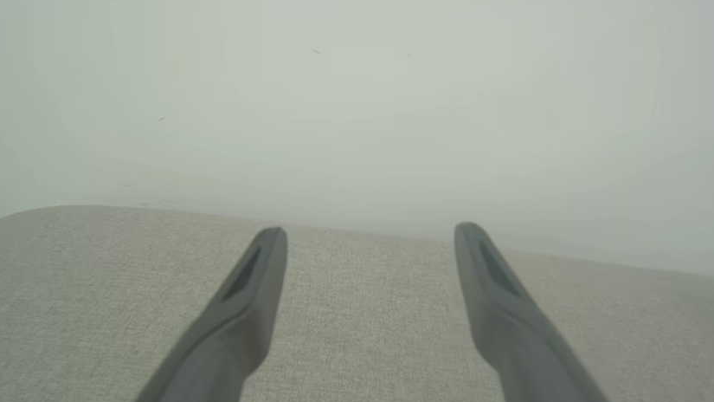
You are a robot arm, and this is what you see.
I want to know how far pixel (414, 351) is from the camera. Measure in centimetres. 30.8
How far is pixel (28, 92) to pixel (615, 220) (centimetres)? 88.5
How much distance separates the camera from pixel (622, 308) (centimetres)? 38.0
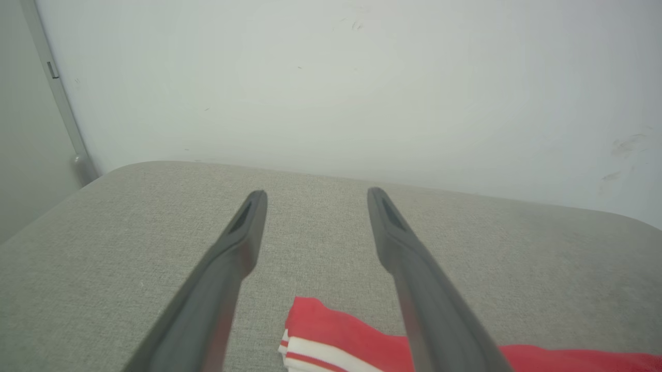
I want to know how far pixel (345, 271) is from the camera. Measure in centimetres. 27.7
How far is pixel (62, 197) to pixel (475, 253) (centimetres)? 93.3
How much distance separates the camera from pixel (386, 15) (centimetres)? 49.3
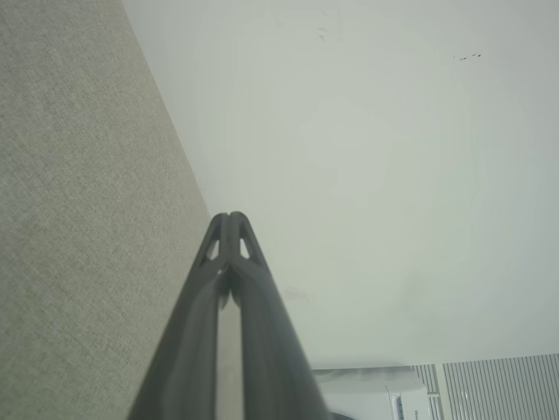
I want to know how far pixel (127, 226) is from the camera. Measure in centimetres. 23.2
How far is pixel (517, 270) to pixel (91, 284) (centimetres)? 109.6
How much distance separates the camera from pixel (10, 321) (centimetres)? 12.6
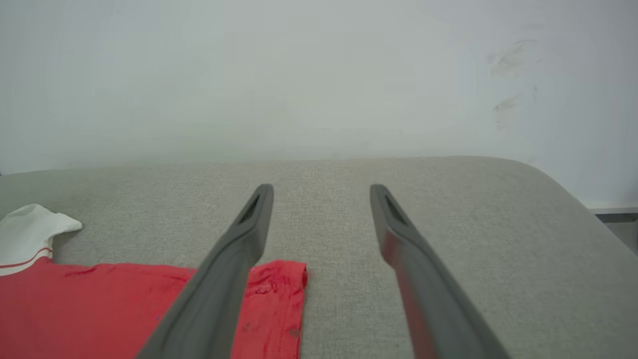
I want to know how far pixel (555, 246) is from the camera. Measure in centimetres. 24.3
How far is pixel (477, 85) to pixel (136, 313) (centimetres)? 61.9
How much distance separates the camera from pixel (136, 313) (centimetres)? 20.4
